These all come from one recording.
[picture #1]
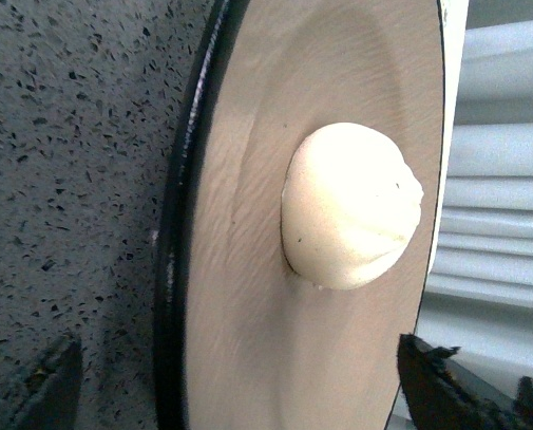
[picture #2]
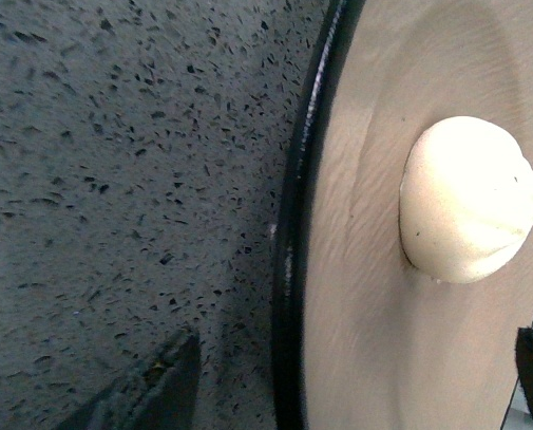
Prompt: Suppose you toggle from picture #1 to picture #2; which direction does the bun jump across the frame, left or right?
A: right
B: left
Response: A

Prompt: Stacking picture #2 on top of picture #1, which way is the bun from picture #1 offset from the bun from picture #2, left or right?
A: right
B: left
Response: B

